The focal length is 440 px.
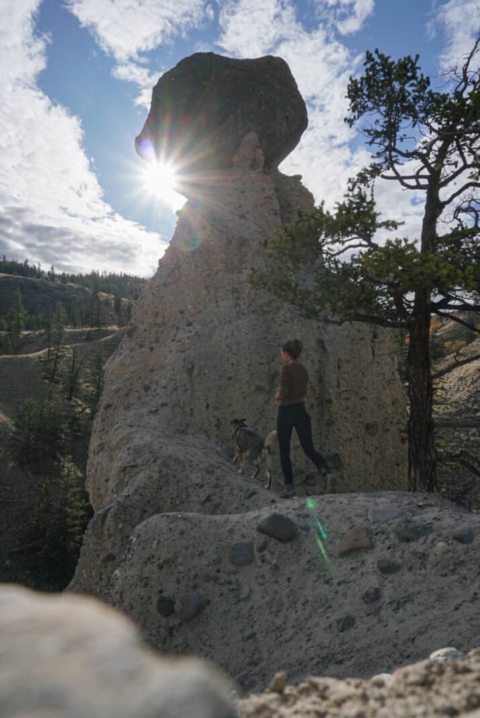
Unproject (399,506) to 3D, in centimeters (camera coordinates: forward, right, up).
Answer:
(500, 182, -168)

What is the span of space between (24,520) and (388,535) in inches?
1418

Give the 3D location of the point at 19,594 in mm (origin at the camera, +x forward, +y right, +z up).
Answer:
(1607, -806, -861)

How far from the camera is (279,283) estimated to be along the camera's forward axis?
8578mm

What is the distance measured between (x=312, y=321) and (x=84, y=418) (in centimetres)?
3878

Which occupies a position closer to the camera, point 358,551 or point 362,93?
point 358,551

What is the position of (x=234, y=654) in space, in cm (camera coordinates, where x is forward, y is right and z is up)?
(391, -5, -263)

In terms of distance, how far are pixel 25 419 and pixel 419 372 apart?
39.6m

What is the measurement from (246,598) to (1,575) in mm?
29469

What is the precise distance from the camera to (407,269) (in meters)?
6.73

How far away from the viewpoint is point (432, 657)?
2.61m

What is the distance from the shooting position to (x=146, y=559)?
4.84 metres

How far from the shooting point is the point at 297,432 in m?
7.41

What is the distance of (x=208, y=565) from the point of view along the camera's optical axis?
464 centimetres

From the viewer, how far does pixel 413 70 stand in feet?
25.3

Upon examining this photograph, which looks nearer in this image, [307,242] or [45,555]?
[307,242]

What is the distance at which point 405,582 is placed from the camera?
3924 millimetres

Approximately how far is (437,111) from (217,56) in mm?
8241

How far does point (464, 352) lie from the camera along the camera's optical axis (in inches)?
1303

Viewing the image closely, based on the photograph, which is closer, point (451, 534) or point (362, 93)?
point (451, 534)

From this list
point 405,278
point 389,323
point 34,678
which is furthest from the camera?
point 389,323

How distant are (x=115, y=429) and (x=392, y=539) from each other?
6677mm

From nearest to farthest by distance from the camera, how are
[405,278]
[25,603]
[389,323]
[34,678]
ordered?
1. [34,678]
2. [25,603]
3. [405,278]
4. [389,323]
